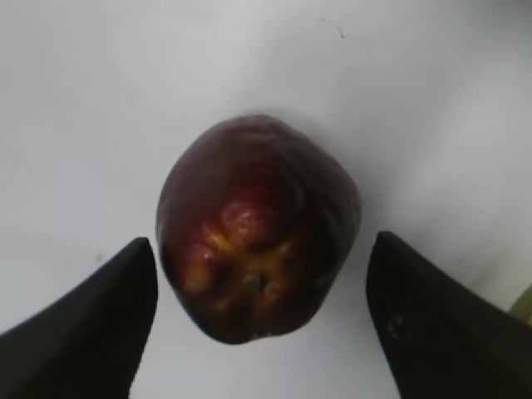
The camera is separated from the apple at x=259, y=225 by 0.10 m.
